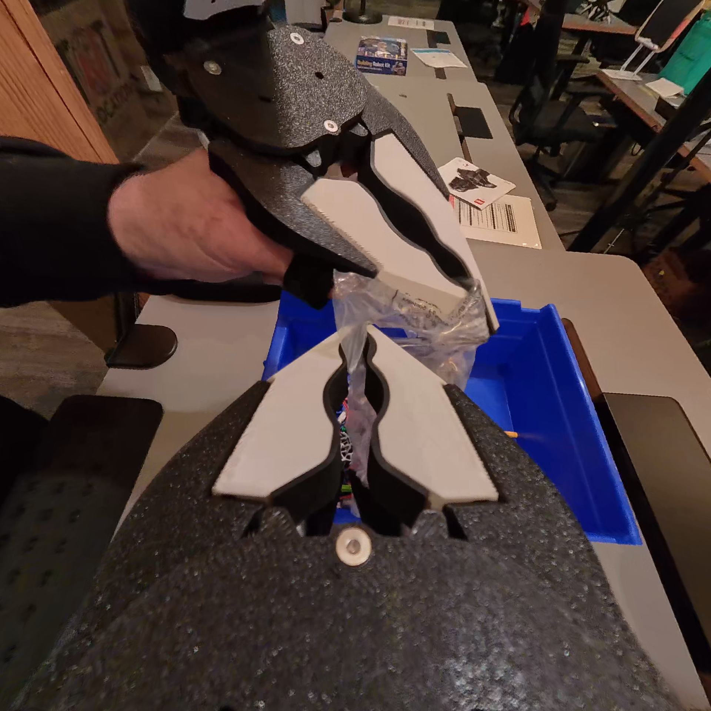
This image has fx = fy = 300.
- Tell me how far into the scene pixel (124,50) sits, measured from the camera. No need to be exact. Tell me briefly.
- 2.24m or so.
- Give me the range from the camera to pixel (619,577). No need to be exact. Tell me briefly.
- 0.27m or so.
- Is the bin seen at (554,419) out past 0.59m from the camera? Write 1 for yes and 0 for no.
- 0
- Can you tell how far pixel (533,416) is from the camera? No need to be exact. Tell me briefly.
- Around 0.31m.
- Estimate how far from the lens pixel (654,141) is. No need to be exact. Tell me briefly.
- Approximately 0.60m.
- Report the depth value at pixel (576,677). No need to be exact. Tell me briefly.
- 0.04m from the camera.
